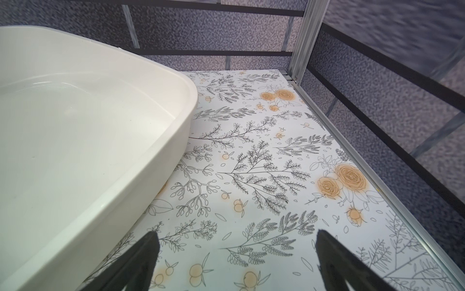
11 cm forward along the gripper axis — would that still leave it short of the white basin seen at (x=96, y=108)?
Options: No | Yes
Yes
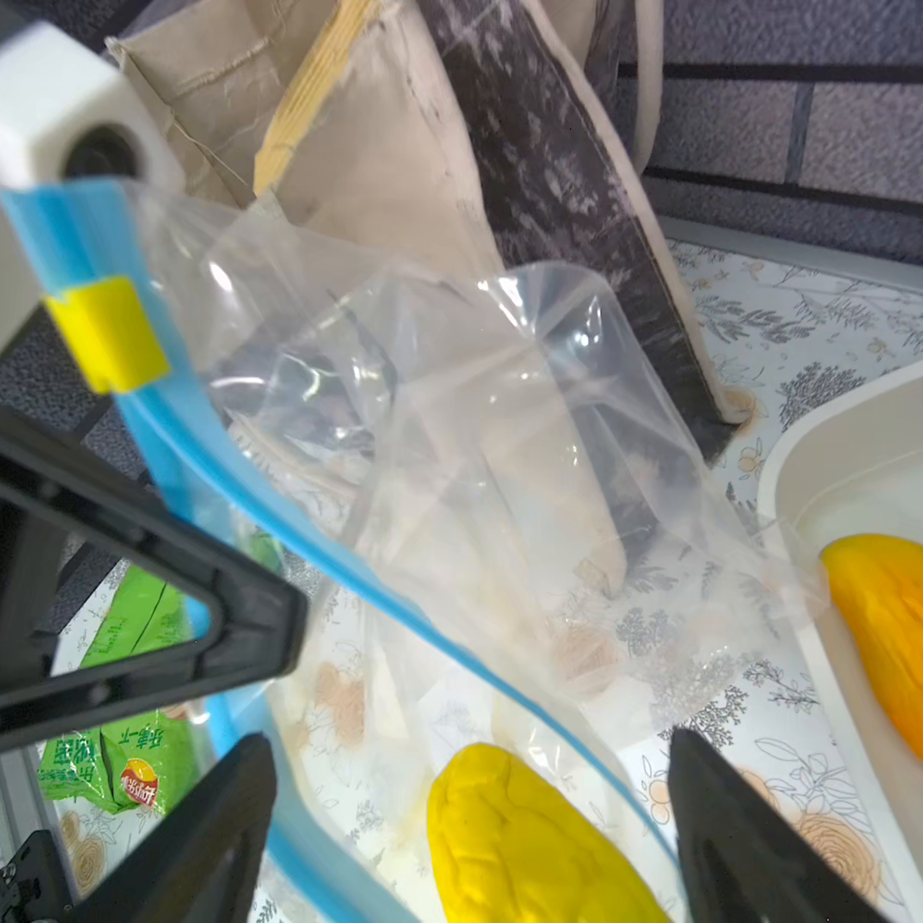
39 cm forward along the gripper axis — would that still leave it short of the white tub seen at (x=894, y=463)?
Options: No | Yes
No
